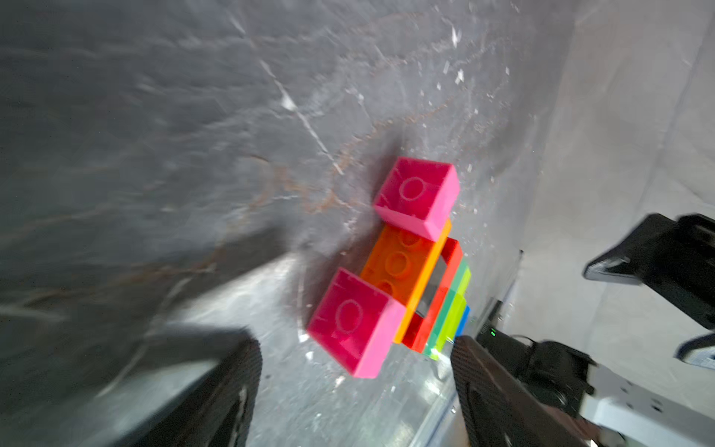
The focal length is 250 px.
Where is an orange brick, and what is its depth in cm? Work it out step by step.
Position in the image: (398, 269)
Opposite edges: (369, 258), (426, 283)
Apparent size = √((426 - 369)² + (283 - 258)²) = 62 px
Physical size ≈ 3.2 cm
Depth = focal length · physical size / apparent size = 250 · 3.2 / 62 = 12.9 cm
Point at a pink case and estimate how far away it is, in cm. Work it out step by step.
Position in the image: (418, 193)
Opposite edges: (386, 179), (451, 207)
Apparent size = √((451 - 386)² + (207 - 179)²) = 71 px
Physical size ≈ 3.5 cm
Depth = focal length · physical size / apparent size = 250 · 3.5 / 71 = 12.3 cm
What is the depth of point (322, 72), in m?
0.09
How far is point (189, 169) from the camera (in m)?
0.07
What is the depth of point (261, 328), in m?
0.10
